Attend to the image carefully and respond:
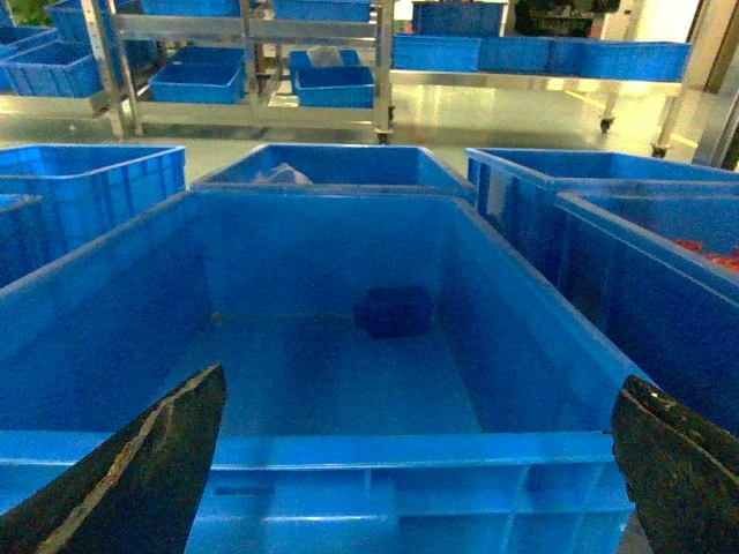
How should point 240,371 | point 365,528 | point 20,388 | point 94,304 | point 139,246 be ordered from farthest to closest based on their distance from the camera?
point 240,371, point 139,246, point 94,304, point 20,388, point 365,528

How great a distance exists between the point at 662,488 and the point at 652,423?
0.012 metres

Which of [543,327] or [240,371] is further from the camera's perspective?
[240,371]

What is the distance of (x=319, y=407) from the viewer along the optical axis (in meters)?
0.427

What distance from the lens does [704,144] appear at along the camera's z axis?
0.857 meters

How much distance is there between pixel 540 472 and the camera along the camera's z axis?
16.4 centimetres

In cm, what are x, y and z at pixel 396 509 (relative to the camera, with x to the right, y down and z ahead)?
(0.5, 7.6, 15.9)

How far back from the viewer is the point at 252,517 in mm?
155

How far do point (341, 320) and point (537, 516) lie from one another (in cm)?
40.9

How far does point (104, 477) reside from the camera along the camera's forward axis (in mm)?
68

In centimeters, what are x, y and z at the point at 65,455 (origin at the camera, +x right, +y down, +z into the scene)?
(-10.2, 5.4, 15.1)

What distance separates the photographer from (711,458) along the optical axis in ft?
0.240

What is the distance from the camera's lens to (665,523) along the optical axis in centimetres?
8.3

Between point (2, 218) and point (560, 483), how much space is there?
513 mm

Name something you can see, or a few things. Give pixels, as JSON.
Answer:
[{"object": "large blue bin", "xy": [348, 443]}]

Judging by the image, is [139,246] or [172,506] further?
[139,246]

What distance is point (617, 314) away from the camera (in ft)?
1.412

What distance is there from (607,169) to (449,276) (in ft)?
2.250
